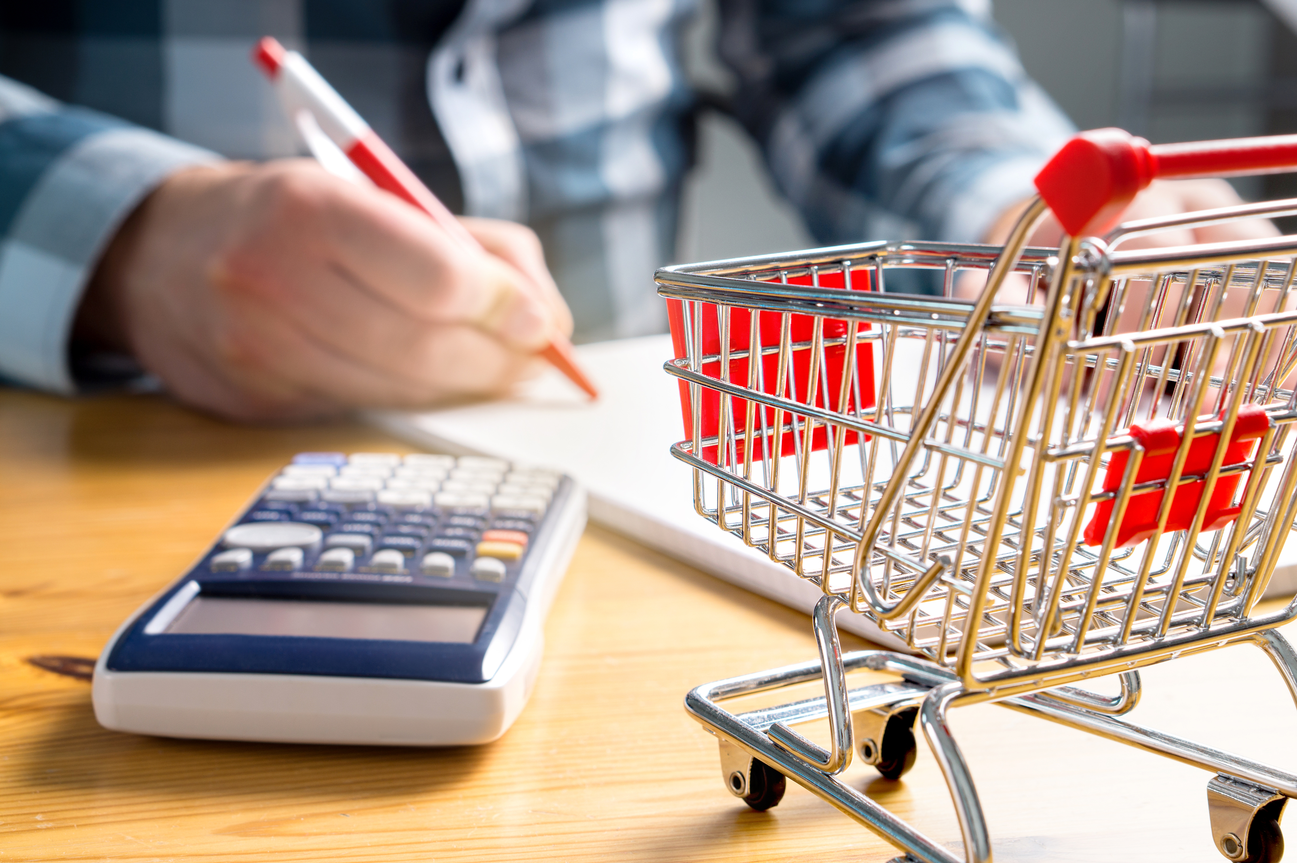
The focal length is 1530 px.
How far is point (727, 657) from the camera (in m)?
0.289
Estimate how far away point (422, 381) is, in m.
0.443
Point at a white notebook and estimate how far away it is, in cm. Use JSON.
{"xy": [618, 460], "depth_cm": 38.7}
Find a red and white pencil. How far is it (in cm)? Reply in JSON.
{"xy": [380, 164], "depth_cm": 43.5}
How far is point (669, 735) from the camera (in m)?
0.267
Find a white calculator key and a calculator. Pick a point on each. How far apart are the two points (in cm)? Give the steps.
White calculator key: pixel (271, 535), depth ≈ 30.8 cm
Calculator: pixel (354, 608), depth ≈ 28.7 cm
Offset in the image plane ≈ 2.4 cm
Depth offset = 30.8 - 28.7 = 2.1 cm
Straight-line distance = √(offset in the image plane² + depth offset²) = √(2.4² + 2.1²) = 3.2 cm
